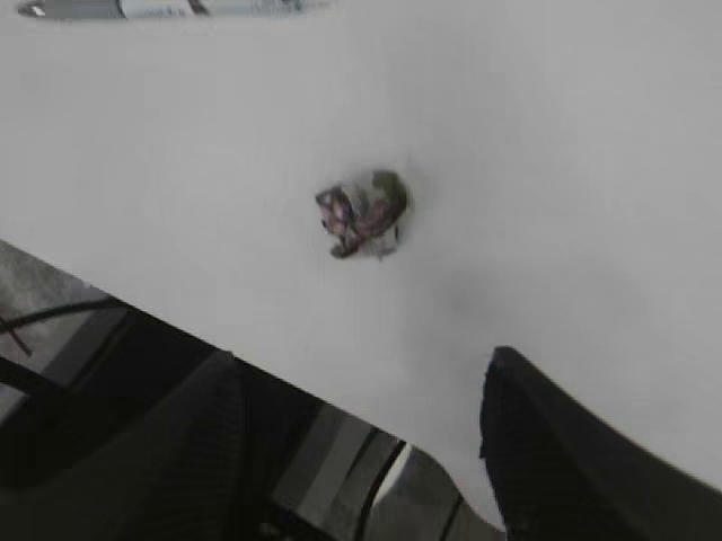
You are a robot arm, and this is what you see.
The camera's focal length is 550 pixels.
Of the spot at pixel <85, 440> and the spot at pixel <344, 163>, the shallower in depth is the spot at pixel <344, 163>.
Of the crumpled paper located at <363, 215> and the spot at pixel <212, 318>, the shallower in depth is the crumpled paper located at <363, 215>.
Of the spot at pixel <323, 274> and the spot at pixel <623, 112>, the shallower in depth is the spot at pixel <623, 112>.
